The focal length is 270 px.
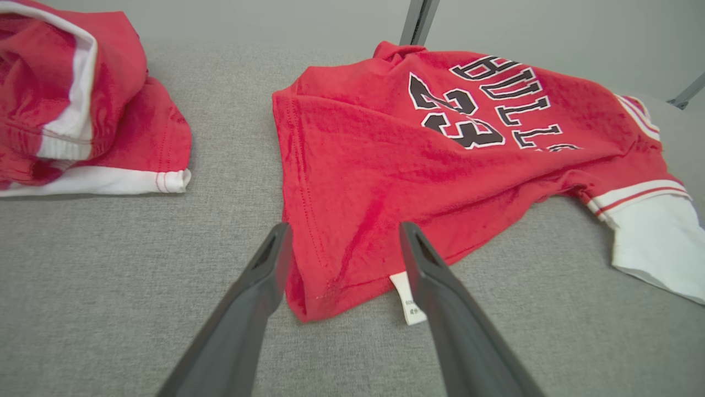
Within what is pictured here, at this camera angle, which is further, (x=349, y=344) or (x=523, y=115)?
(x=523, y=115)

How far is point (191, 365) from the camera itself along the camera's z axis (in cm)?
5.6

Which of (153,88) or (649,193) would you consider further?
(649,193)

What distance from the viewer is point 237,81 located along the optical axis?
10.73 inches

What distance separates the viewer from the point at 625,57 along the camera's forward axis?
0.750m

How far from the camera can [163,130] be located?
7.41 inches

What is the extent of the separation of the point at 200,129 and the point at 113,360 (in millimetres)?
163

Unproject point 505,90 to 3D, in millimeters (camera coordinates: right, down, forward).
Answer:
(165, -111, 290)

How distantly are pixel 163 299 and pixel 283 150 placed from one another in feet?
0.396

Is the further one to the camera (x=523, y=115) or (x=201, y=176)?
(x=523, y=115)

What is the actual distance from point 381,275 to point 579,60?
966 mm

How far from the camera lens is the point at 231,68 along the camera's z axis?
0.950 feet

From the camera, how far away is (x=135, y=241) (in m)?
0.161

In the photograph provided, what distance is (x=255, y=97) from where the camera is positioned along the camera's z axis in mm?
257

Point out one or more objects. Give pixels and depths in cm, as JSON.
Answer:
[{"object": "garment", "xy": [440, 137], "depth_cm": 21.5}]

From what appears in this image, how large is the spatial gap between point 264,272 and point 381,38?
2.348 feet

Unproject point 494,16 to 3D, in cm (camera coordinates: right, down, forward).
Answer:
(34.6, -43.2, 64.9)

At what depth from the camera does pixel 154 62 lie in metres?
0.275
